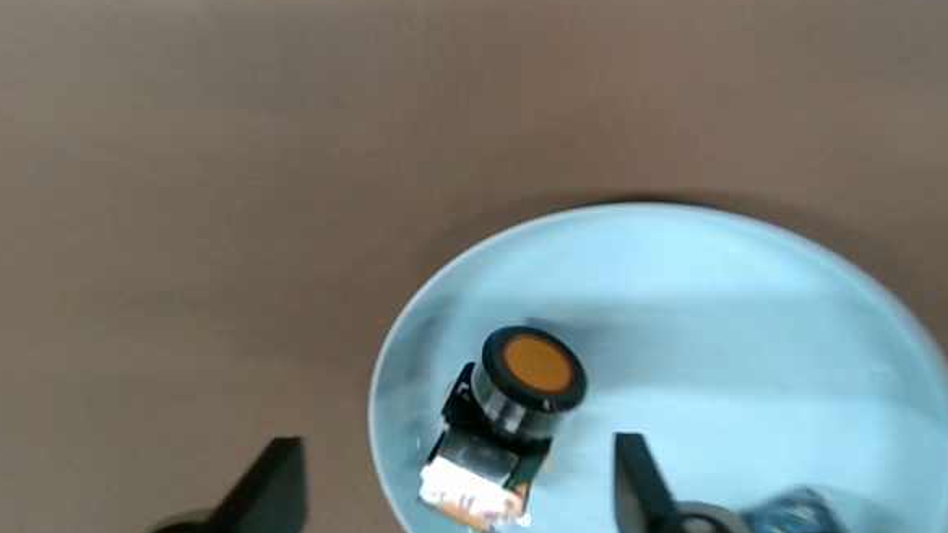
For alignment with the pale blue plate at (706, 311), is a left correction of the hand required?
no

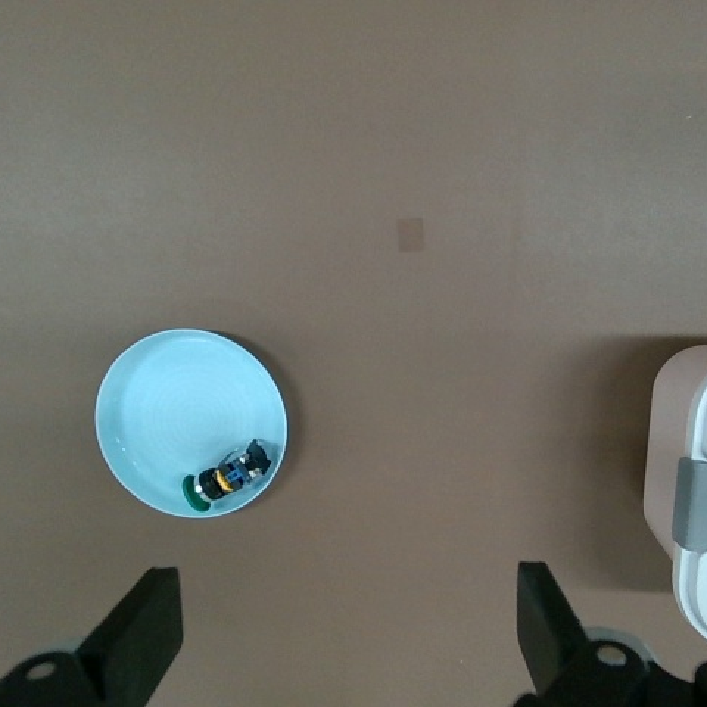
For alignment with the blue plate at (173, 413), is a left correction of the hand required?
yes

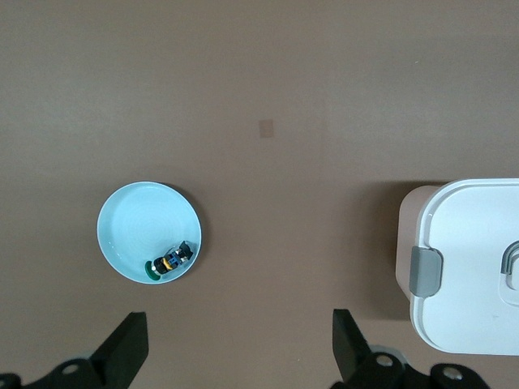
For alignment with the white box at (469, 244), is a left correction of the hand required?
no

